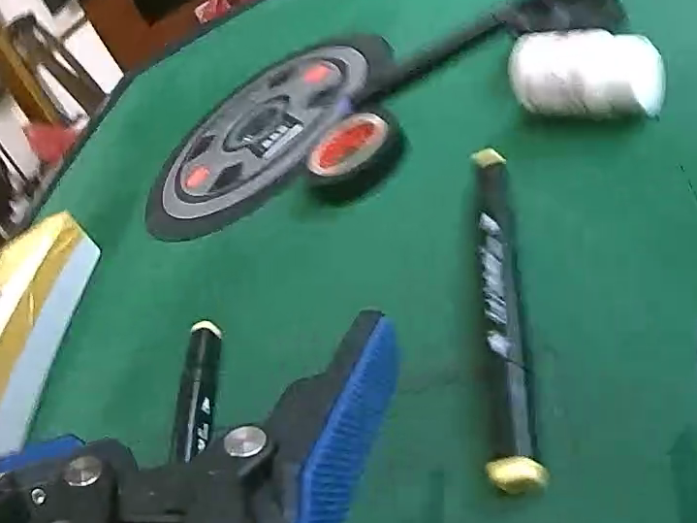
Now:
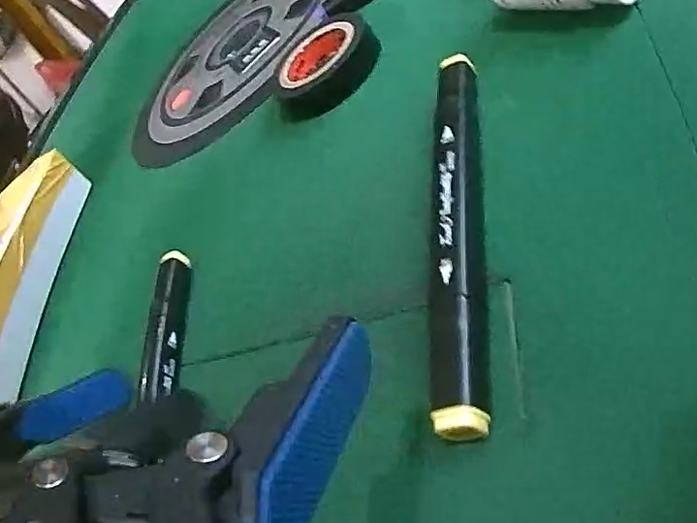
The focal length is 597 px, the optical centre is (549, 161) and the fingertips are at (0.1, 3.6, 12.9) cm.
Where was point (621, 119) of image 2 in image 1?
[646, 213]
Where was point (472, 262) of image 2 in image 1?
[521, 334]
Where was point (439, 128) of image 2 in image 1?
[476, 216]
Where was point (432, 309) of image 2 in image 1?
[480, 377]
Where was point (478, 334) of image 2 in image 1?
[529, 397]
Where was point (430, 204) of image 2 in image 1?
[472, 285]
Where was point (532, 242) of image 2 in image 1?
[572, 319]
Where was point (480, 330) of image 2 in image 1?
[530, 394]
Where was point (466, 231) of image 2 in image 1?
[514, 306]
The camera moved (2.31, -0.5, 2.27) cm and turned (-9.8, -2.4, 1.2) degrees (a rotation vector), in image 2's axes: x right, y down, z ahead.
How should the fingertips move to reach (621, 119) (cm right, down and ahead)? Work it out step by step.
In image 1: (646, 213)
Lens distortion: small
Without the rotation = (646, 213) rotated by (9.8, 2.4, -1.2) degrees = (672, 108)
Disparity in x = 672 - 621 = 51 px
Pixels from centre = 672 - 549 = 123 px
Depth = (focal length * move right - pixels from centre * move ahead) / disparity = (597 * 2.31 - 123 * 2.27) / 51 = (1379.07 - 279.21) / 51 = 1099.86 / 51 = 21.6 cm
Right of the camera = (x - centre x) * depth / focal length = (621 - 549) * 21.6 / 597 = 2.6 cm
Down from the camera = (y - centre y) * depth / focal length = (119 - 161) * 21.6 / 597 = -1.5 cm
From the fingertips = (right, down, depth) - fingertips = (2.6, -1.5, 21.6) - (0.1, 3.6, 12.9) = (2.5, -5.1, 8.7) cm
Between the fingers? no
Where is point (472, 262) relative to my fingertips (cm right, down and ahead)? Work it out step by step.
In image 1: (521, 334)
Lens distortion: small
Without the rotation = (521, 334) rotated by (9.8, 2.4, -1.2) degrees = (549, 228)
Disparity in x = 549 - 472 = 77 px
Pixels from centre = 549 - 549 = 0 px
Depth = (focal length * move right - pixels from centre * move ahead) / disparity = (597 * 2.31 - 0 * 2.27) / 77 = (1379.07 - 0) / 77 = 1379.07 / 77 = 17.9 cm
Right of the camera = (x - centre x) * depth / focal length = (472 - 549) * 17.9 / 597 = -2.3 cm
Down from the camera = (y - centre y) * depth / focal length = (262 - 161) * 17.9 / 597 = 3.0 cm
From the fingertips = (right, down, depth) - fingertips = (-2.3, 3.0, 17.9) - (0.1, 3.6, 12.9) = (-2.4, -0.6, 5.0) cm
Between the fingers? no
